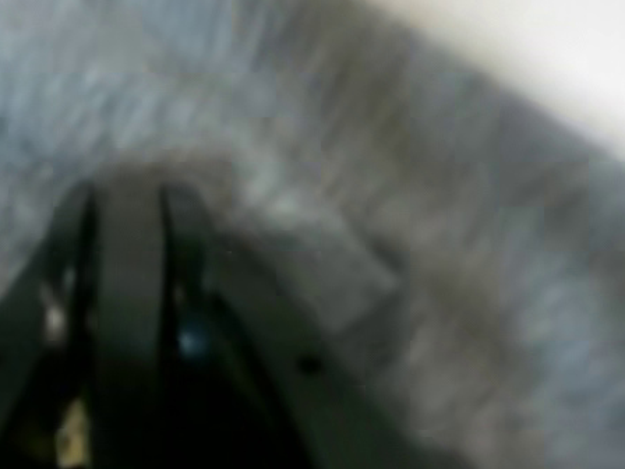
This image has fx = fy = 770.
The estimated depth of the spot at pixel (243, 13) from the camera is 122 mm.
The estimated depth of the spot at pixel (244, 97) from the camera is 122 mm.
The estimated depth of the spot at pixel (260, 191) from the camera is 119 mm.
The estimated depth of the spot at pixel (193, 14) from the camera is 123 mm.
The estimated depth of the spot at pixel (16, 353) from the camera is 79 mm.
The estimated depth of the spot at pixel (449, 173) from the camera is 119 mm.
